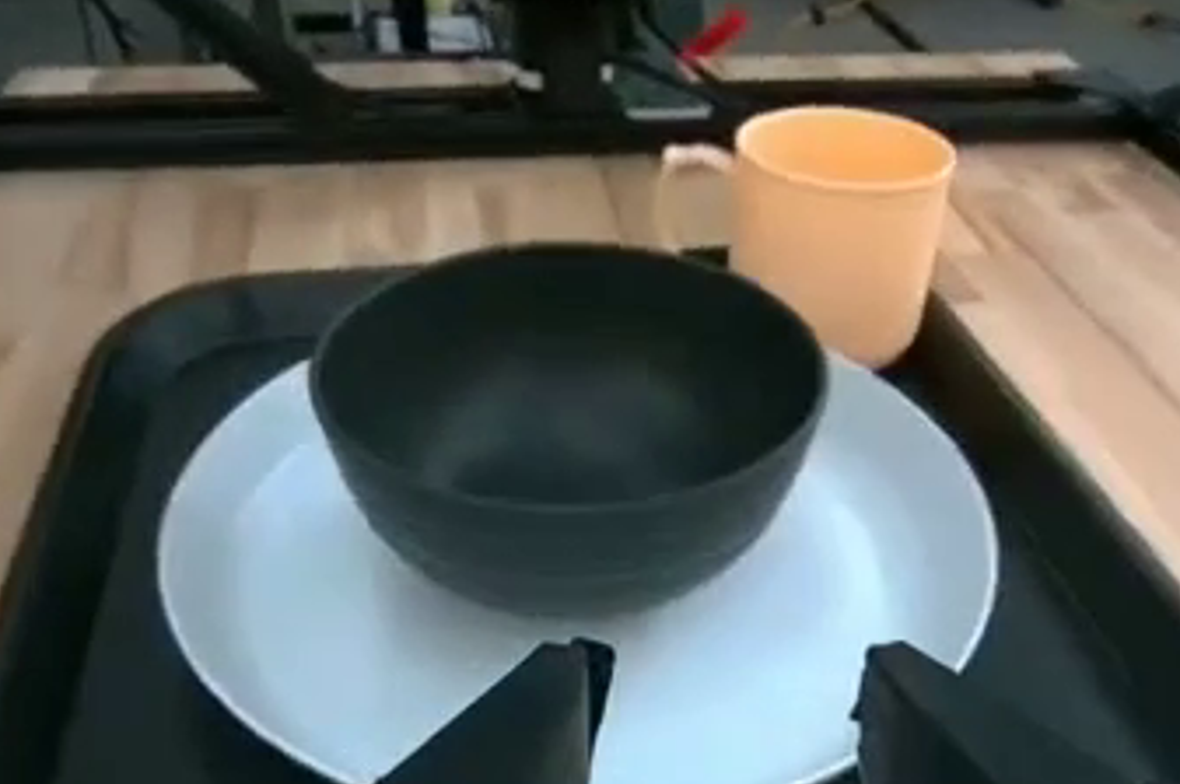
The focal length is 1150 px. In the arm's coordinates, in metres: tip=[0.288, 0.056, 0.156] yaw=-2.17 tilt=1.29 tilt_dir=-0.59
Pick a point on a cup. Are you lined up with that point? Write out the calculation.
Cup: at (863, 148)
Where the gripper would land, going straight down: below the image
Gap right in the image ≈ 0.077 m
Gap up in the image ≈ 0.391 m
Image right, in the arm's axes = (cos(yaw), sin(yaw)) = (cos(-2.17), sin(-2.17)) = (-0.564, -0.826)
Image up, in the arm's axes = (-sin(yaw), cos(yaw)) = (0.826, -0.564)
Move = gap right × image right + gap up × image up = 0.077 × (-0.564, -0.826) + 0.391 × (0.826, -0.564) = (0.280, -0.284) m
New position = tip + move = (0.288, 0.056) + (0.280, -0.284) = (0.568, -0.228) m
Distance to move = √(0.280² + (-0.284)²) = 0.399 m
Lined up (within 0.02 m)? 0.399 ≥ 0.02, so no
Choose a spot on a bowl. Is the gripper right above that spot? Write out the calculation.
Bowl: at (572, 386)
Where the gripper would land, going straight down: below the image
Gap right in the image ≈ -0.038 m
Gap up in the image ≈ 0.258 m
Image right, in the arm's axes = (cos(yaw), sin(yaw)) = (cos(-2.17), sin(-2.17)) = (-0.564, -0.826)
Image up, in the arm's axes = (-sin(yaw), cos(yaw)) = (0.826, -0.564)
Move = gap right × image right + gap up × image up = -0.038 × (-0.564, -0.826) + 0.258 × (0.826, -0.564) = (0.235, -0.114) m
New position = tip + move = (0.288, 0.056) + (0.235, -0.114) = (0.523, -0.058) m
Distance to move = √(0.235² + (-0.114)²) = 0.261 m
Lined up (within 0.02 m)? 0.261 ≥ 0.02, so no
